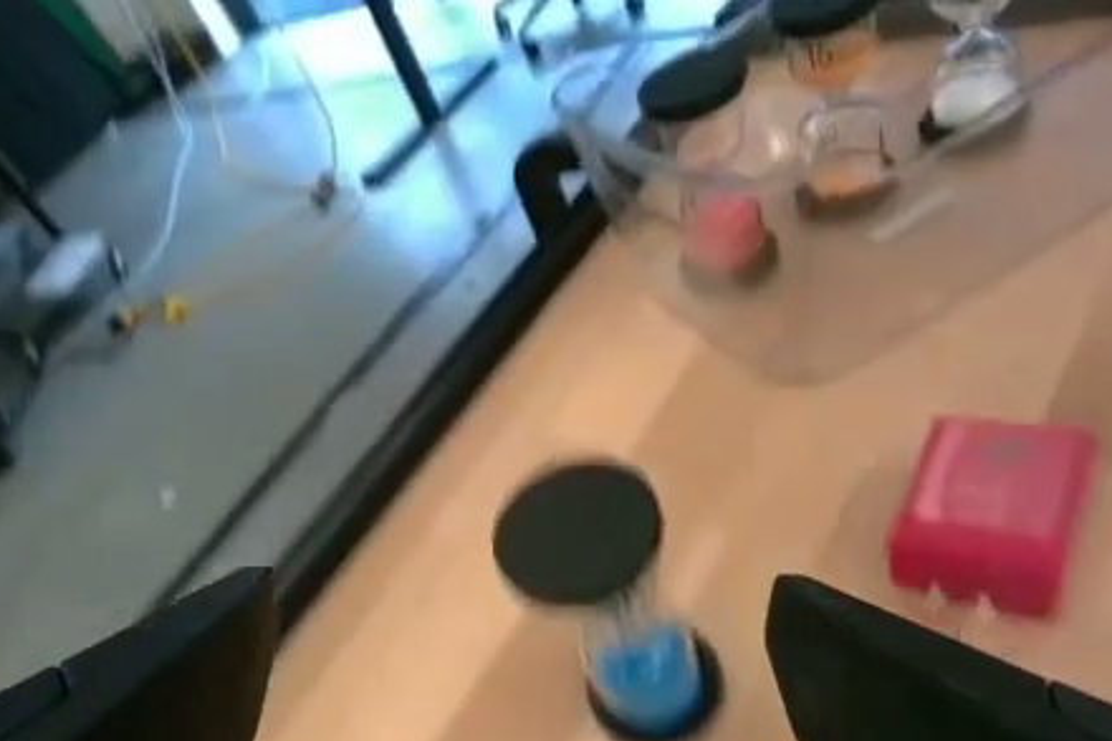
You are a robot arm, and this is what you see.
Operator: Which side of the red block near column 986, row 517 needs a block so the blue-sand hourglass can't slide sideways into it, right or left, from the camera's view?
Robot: left
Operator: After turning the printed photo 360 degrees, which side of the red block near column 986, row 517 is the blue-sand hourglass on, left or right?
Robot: left
